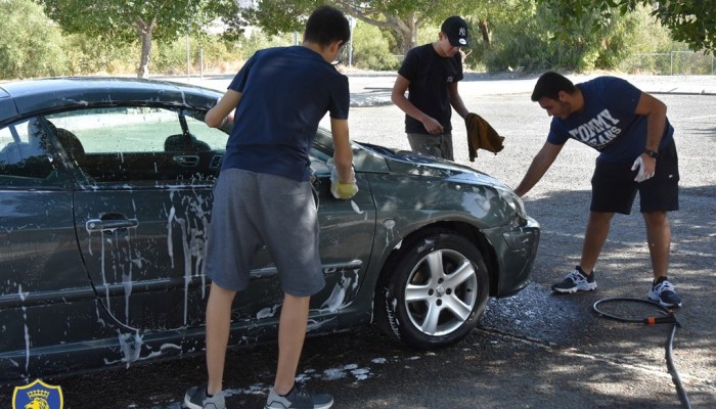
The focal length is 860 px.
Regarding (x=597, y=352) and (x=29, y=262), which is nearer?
(x=29, y=262)

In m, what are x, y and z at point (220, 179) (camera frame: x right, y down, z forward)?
(-0.57, -0.10, 3.58)

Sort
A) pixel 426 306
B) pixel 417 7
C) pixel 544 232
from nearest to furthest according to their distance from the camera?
pixel 426 306, pixel 544 232, pixel 417 7

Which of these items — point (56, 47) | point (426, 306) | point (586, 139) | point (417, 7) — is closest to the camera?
point (426, 306)

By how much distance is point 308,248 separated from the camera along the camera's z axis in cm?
361

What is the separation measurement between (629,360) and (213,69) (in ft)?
127

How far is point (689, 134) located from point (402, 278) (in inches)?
493

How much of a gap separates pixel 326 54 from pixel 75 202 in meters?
1.24

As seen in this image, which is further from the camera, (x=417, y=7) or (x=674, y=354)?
(x=417, y=7)

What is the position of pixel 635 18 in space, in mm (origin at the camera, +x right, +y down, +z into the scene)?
(12317, -8234, 38250)

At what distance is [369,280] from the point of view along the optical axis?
436 centimetres

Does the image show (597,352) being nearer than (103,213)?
No

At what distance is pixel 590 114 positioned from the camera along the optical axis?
5410mm

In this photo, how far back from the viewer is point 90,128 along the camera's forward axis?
387 centimetres

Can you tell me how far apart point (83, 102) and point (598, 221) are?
11.7 feet

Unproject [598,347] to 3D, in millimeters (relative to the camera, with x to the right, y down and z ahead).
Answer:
(1345, 797, 4816)

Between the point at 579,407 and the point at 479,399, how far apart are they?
1.51 ft

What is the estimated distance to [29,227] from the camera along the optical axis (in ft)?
11.7

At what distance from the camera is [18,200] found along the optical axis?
3.58 m

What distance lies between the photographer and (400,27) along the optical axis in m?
26.2

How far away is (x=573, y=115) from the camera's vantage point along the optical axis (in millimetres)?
5461

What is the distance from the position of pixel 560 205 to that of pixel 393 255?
488 cm

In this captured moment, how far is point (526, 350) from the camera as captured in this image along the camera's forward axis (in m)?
4.75
